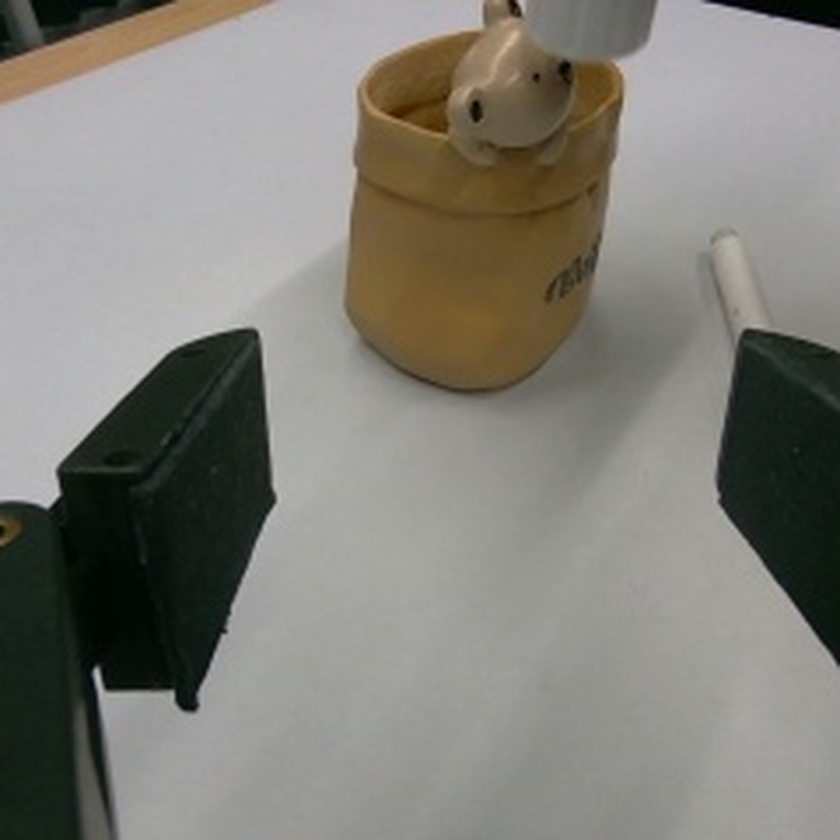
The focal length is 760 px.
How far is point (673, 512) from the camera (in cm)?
20.3
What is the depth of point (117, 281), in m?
0.269
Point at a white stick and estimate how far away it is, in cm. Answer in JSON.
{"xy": [747, 309], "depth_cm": 25.0}
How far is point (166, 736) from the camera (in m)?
0.160
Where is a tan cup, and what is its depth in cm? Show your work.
Pixel: (474, 257)
Edges: (354, 194), (600, 230)
Span in pixels = sqrt((600 - 354)**2 + (230 - 194)**2) = 249 px
True span ~ 7.0 cm
Distance from the camera = focal length * true span / span in pixels = 760 * 7.0 / 249 = 21.4 cm
